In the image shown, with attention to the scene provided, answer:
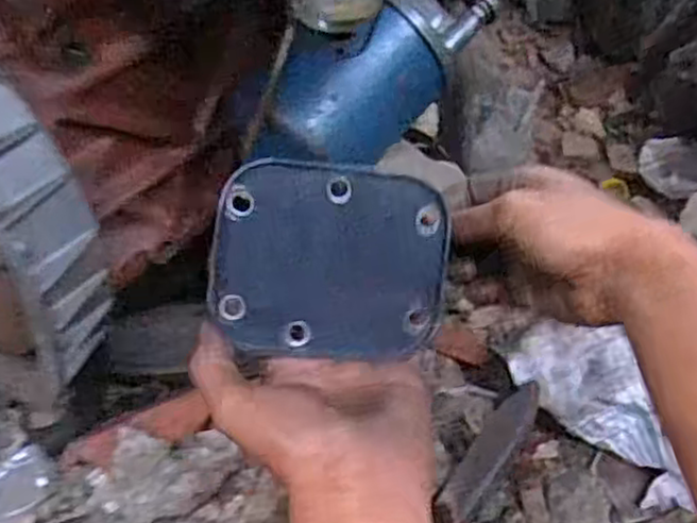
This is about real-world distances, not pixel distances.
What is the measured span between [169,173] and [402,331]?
0.266 metres

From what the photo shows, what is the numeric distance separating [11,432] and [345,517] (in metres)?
0.489

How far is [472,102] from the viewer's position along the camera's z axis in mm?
778

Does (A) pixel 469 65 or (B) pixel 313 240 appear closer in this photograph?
(B) pixel 313 240

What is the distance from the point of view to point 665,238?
0.356 m

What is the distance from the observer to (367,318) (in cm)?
39.3

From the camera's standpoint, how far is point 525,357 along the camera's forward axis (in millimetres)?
660

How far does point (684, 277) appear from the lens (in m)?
0.335

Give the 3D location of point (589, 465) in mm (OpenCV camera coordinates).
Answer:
(204, 172, 665)

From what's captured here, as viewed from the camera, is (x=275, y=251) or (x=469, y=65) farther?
(x=469, y=65)

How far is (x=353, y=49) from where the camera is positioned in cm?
50.3

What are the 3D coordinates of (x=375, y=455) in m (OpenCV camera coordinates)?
(0.011, 0.081, 0.326)

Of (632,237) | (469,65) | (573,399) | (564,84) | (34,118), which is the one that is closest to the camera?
(632,237)

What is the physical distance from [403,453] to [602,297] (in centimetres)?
12.6

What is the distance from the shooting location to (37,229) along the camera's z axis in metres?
0.464

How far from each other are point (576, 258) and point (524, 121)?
0.536 meters

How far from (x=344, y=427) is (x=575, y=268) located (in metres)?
0.138

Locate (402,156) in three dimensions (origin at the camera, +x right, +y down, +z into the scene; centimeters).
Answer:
(4.1, -8.1, 60.2)

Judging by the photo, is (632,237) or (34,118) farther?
(34,118)

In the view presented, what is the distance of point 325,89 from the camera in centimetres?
50.6

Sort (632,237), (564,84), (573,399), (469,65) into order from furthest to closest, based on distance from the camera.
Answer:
1. (564,84)
2. (469,65)
3. (573,399)
4. (632,237)

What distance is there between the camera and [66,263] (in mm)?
482

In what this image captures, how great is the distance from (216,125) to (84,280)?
0.164 m
